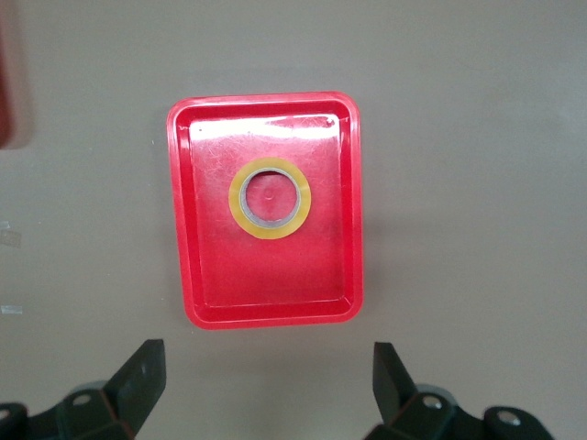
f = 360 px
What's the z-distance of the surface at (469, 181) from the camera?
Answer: approx. 21.0 in
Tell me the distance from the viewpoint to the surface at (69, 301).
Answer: approx. 21.5 in
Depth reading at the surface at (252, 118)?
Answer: approx. 20.1 in
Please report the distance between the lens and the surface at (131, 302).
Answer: approx. 21.6 in
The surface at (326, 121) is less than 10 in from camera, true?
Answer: no
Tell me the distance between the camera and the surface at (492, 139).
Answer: approx. 20.7 in
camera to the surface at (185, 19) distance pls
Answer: approx. 19.3 in
